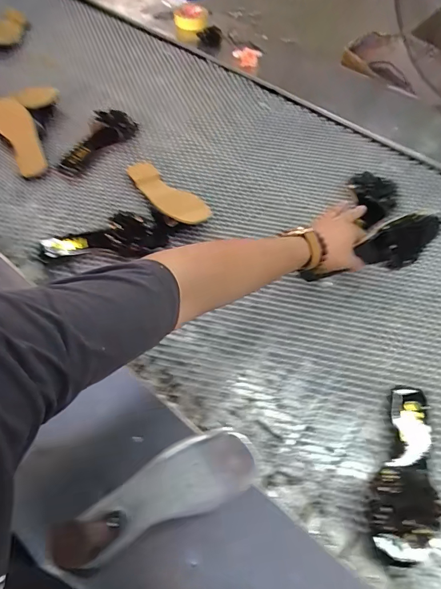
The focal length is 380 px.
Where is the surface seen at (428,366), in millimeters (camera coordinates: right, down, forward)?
(358, 123, 657)

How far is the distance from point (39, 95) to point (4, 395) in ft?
3.080

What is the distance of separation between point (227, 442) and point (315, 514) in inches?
6.52

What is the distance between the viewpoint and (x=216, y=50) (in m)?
1.180

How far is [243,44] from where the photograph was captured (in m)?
1.180

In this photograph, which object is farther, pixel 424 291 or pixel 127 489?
pixel 424 291

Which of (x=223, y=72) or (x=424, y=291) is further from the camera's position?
(x=223, y=72)

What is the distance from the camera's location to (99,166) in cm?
90.1

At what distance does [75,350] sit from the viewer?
0.303 metres

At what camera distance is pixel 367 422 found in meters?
0.603

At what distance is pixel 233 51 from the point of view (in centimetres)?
114.2

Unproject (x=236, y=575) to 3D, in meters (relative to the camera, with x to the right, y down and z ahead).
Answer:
(0.020, 0.341, 0.464)

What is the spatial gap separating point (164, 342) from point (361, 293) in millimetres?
387

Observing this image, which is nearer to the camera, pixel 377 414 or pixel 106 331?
pixel 106 331

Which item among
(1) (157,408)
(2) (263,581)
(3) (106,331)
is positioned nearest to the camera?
(3) (106,331)

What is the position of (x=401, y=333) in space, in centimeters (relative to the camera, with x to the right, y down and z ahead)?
(32.8, 7.0, 69.3)

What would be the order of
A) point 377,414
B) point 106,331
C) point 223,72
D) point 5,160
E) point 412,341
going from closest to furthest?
point 106,331, point 377,414, point 412,341, point 5,160, point 223,72

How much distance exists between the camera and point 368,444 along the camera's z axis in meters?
0.585

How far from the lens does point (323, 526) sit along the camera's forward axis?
20.57 inches

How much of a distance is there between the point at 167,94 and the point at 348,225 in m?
0.838

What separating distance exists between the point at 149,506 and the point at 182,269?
0.990ft

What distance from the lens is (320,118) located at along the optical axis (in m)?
0.993

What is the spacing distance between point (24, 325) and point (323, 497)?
1.557 feet
